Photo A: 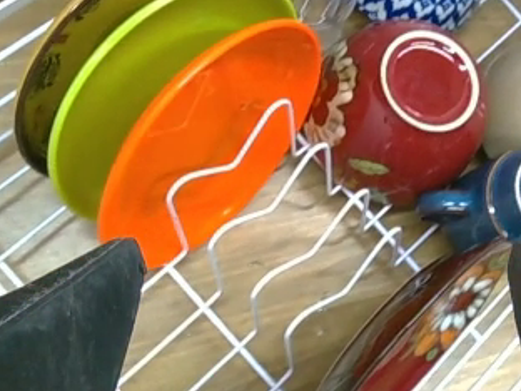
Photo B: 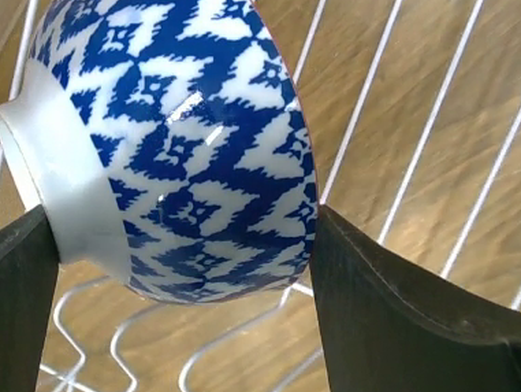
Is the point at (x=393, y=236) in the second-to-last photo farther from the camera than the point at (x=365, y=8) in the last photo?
yes

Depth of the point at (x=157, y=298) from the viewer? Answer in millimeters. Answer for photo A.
~391 mm

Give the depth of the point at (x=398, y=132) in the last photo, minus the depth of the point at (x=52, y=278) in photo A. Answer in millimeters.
133 mm

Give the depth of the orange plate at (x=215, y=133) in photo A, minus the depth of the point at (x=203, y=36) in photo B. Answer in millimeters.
210 mm

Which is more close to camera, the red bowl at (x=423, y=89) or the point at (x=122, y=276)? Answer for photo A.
the point at (x=122, y=276)

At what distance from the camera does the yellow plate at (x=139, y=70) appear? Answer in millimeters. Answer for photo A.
~310 mm

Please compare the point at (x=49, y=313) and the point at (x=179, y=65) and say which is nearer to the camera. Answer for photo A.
the point at (x=49, y=313)

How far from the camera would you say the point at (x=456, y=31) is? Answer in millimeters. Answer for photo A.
~456 mm

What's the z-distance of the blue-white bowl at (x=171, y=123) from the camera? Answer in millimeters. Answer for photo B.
~116 mm

